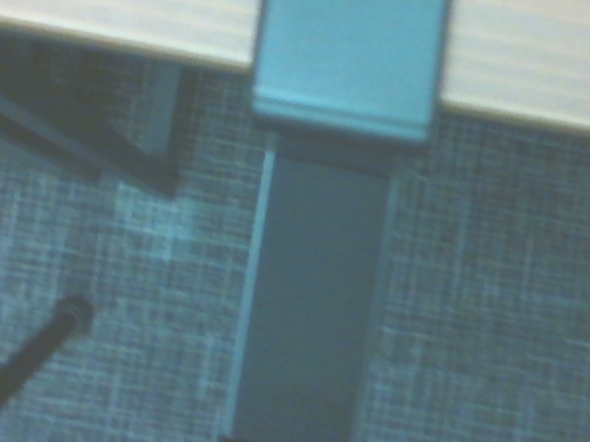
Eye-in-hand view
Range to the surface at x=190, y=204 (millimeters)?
1014
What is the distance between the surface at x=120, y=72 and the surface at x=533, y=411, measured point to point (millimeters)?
447
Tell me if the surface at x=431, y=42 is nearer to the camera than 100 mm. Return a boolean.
False
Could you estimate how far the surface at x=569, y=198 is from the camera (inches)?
39.8
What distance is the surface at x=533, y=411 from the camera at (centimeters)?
100.4
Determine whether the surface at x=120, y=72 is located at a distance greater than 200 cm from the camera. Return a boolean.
False
